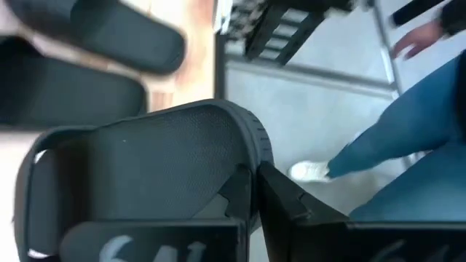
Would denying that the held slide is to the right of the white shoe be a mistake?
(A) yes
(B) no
(B)
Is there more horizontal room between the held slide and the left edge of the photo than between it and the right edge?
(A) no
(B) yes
(A)
